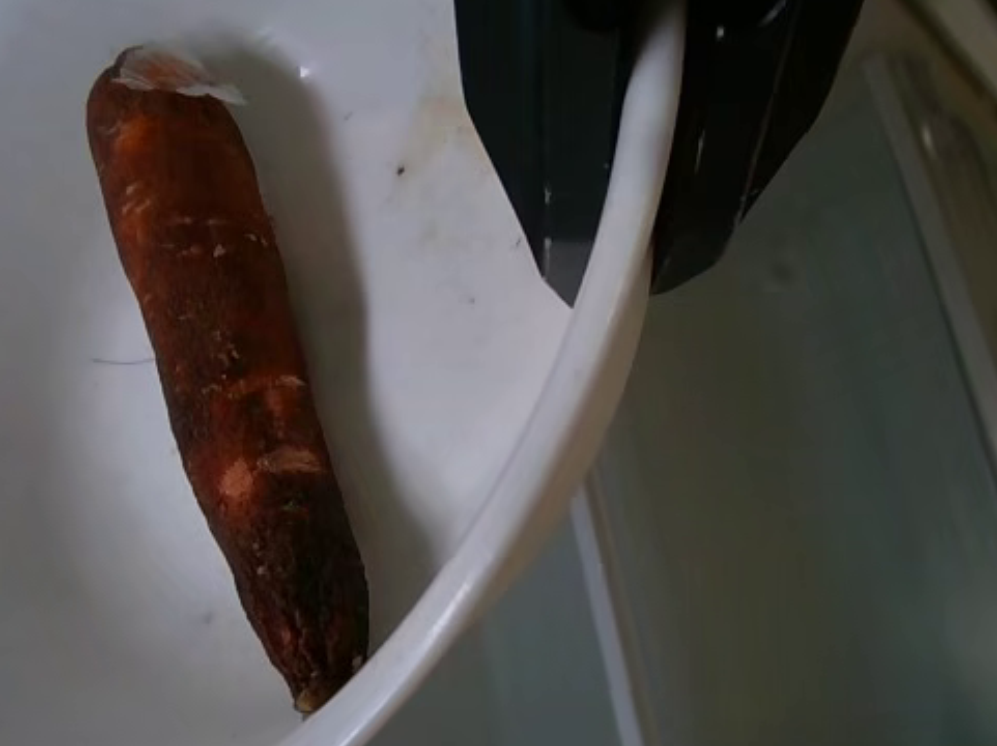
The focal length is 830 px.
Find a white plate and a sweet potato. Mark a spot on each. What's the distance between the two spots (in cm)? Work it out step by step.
White plate: pixel (23, 581), depth: about 15.6 cm
Sweet potato: pixel (233, 415), depth: about 12.0 cm
Difference across the image: about 6.3 cm
Depth difference = 15.6 - 12.0 = 3.6 cm
Distance = sqrt(difference across the image^2 + depth difference^2) = sqrt(6.3^2 + 3.6^2) = 7.3 cm
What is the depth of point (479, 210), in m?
0.13
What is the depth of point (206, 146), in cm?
14.1
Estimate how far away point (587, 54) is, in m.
0.06
